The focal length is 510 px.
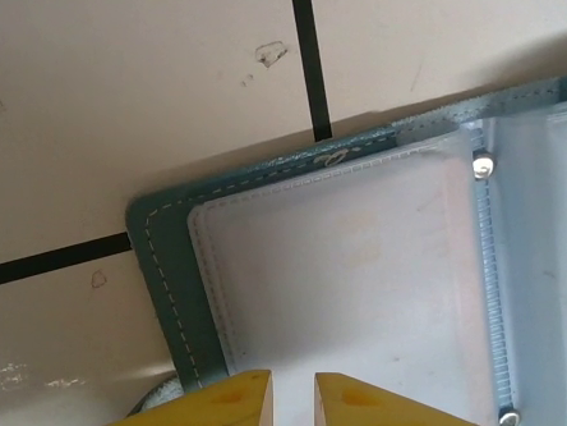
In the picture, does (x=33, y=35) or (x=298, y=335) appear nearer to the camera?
(x=33, y=35)

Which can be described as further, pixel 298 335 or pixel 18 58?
pixel 298 335

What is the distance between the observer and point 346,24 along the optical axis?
103mm

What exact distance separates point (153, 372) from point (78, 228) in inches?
1.41

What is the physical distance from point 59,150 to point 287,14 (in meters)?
0.051

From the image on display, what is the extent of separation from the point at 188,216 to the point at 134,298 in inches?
0.86

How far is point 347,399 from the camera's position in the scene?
7.9 centimetres

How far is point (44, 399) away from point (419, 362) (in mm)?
83

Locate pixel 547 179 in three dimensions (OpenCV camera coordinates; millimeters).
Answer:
(58, -7, 109)

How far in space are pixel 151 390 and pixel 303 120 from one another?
0.220ft

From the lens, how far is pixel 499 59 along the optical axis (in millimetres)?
114

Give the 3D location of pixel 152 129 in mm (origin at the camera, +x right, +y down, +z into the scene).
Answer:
(-25, -16, 97)

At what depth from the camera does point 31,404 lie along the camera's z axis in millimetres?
104

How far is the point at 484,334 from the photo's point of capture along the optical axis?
12.0cm

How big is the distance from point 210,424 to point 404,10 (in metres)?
0.087

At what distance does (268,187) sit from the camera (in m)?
0.101

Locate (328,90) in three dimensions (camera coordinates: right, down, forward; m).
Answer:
(0.009, -0.026, 0.105)

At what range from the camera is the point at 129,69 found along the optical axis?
3.69 inches

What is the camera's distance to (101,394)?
0.354ft

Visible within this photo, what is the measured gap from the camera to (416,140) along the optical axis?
0.359 ft

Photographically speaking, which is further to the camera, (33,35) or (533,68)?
(533,68)
